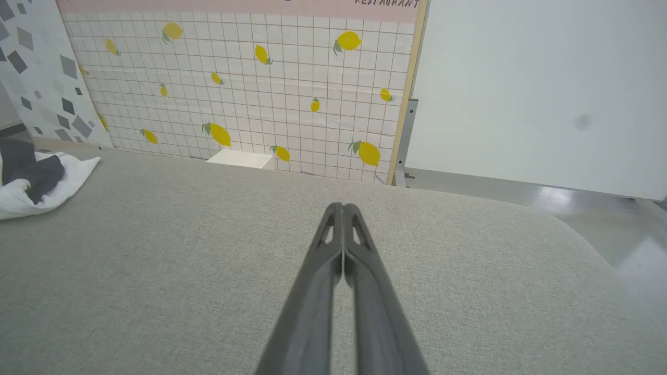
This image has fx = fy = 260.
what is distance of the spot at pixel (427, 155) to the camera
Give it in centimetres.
106.9 cm

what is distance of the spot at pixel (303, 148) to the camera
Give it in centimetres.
97.0 cm

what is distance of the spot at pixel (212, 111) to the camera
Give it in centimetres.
96.2 cm

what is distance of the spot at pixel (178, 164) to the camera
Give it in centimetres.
47.5 cm

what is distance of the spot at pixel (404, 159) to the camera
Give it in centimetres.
107.1 cm

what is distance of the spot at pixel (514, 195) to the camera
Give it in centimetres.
109.7 cm

